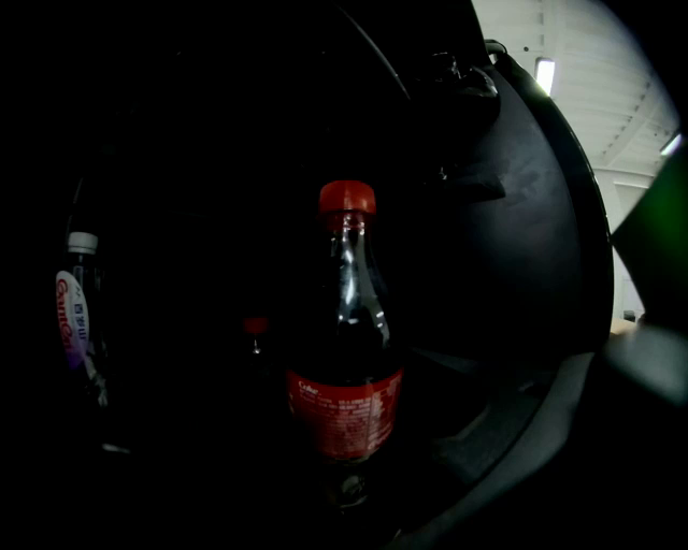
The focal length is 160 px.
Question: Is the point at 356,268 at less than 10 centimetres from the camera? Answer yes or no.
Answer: yes

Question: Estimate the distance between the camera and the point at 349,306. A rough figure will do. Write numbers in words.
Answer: seven centimetres

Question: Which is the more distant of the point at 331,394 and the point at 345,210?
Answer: the point at 345,210

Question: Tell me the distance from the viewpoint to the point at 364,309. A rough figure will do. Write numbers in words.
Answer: seven centimetres

